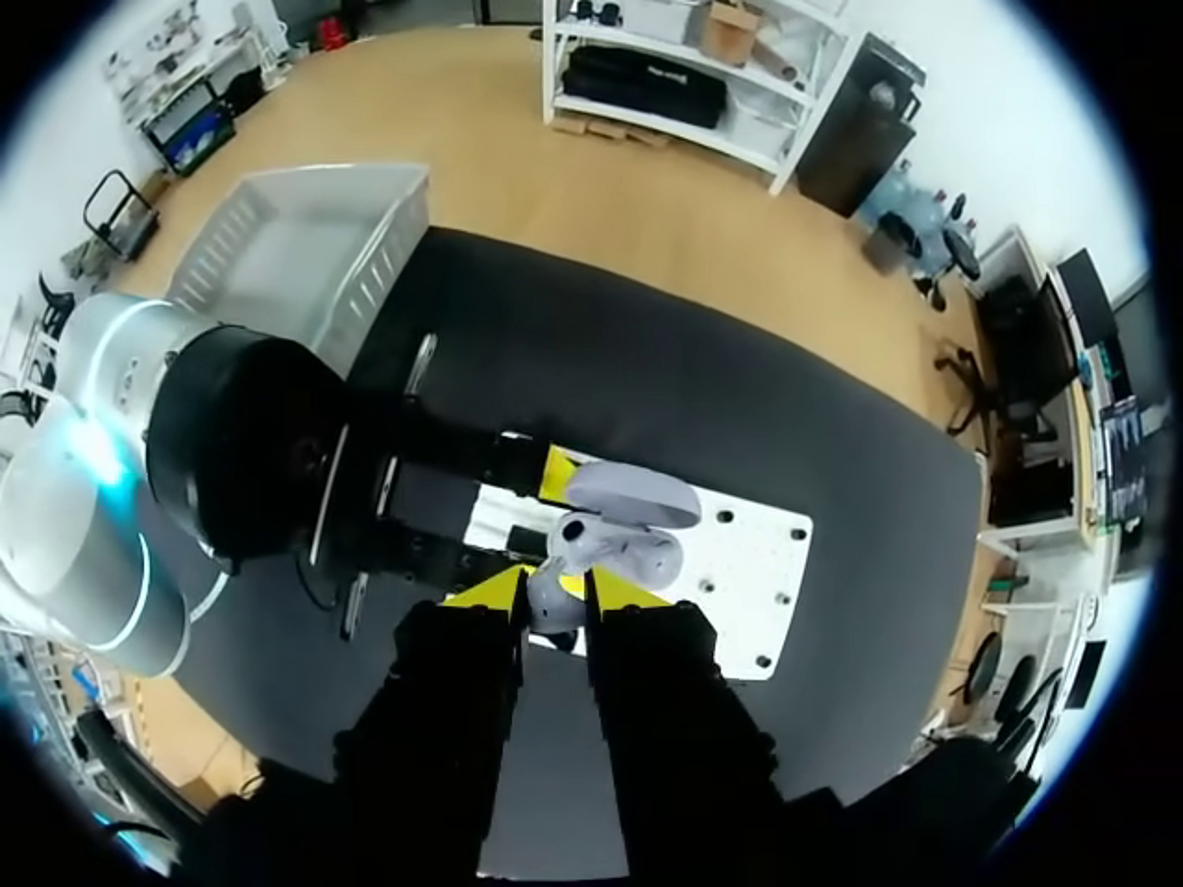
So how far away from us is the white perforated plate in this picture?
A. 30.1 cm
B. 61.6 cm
A
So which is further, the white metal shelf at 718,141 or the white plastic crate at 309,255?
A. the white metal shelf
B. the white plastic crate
A
